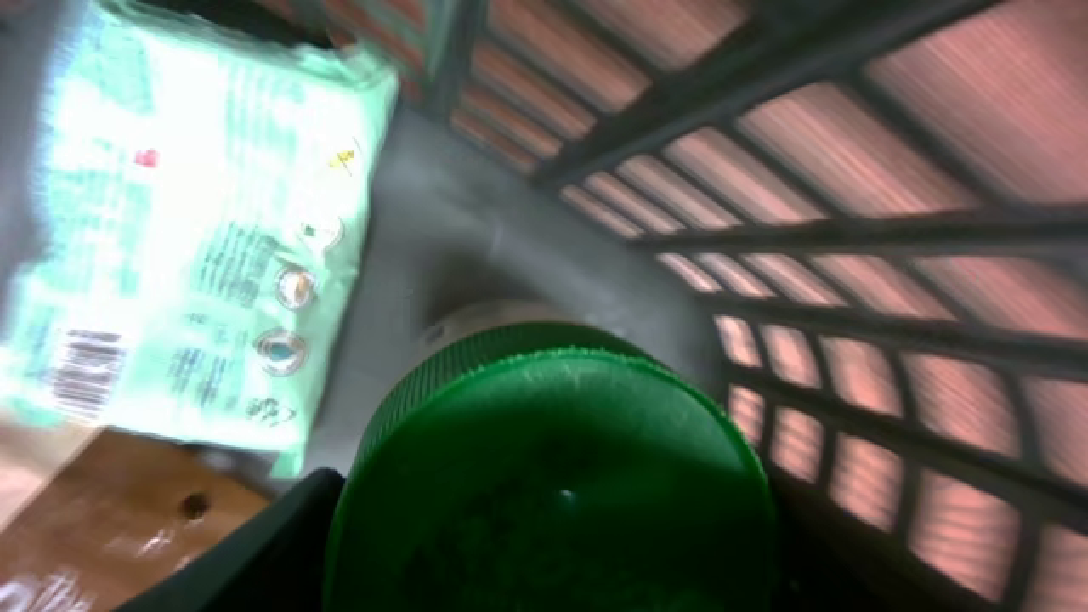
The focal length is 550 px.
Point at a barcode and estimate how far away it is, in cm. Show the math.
Pixel: (92, 354)
Edge pixels: (70, 417), (99, 331)
Size in the image = √((99 − 70)² + (417 − 331)²) = 91 px
Real size ≈ 2.4 cm
Depth = focal length × real size / size in the image = 550 × 2.4 / 91 = 14.5 cm
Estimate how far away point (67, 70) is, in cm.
12.3
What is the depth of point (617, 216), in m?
0.148
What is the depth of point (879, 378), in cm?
12.0
